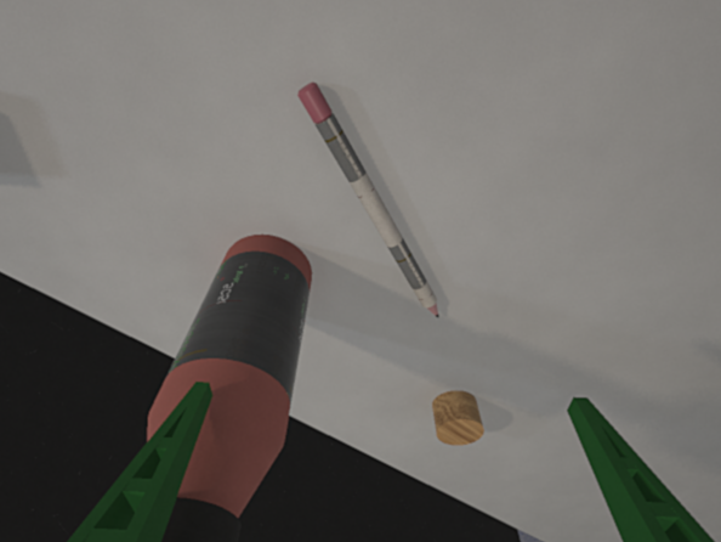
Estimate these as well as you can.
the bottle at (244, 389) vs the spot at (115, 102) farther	spot at (115, 102)
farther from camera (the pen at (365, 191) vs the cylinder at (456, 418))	cylinder
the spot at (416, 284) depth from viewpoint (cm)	20.7
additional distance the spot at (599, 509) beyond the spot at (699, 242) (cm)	17.5
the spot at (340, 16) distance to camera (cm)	14.5
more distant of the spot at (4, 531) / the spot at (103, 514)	spot at (4, 531)
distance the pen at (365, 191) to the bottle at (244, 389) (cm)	9.5
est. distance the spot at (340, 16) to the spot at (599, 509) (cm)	45.0
